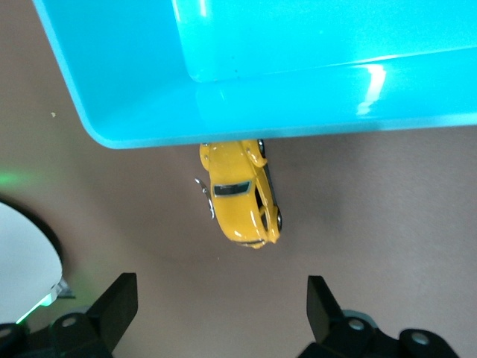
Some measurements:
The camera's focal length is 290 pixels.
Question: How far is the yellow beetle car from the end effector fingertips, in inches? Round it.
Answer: 3 inches

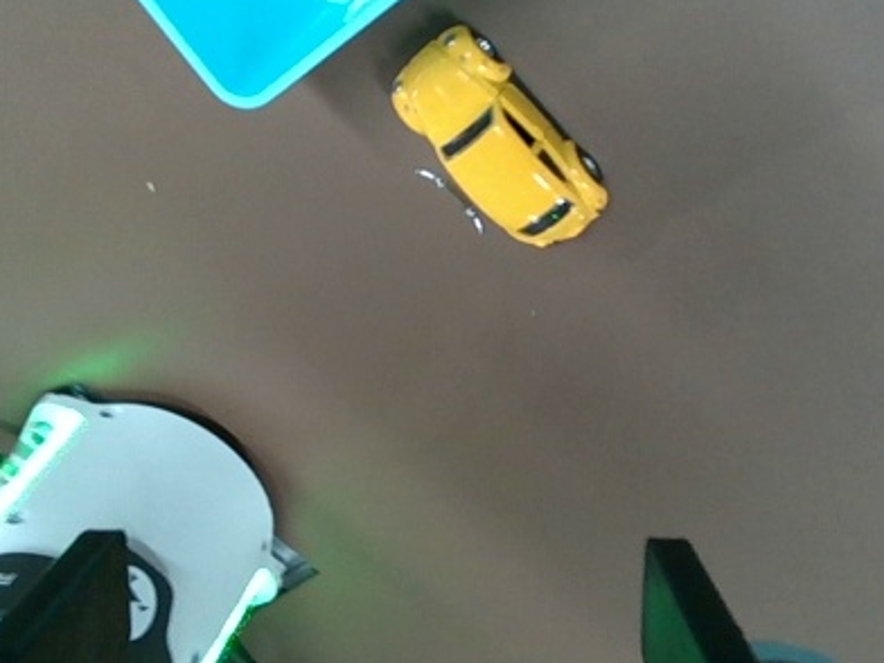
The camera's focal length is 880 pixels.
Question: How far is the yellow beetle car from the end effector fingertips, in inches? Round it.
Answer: 9 inches

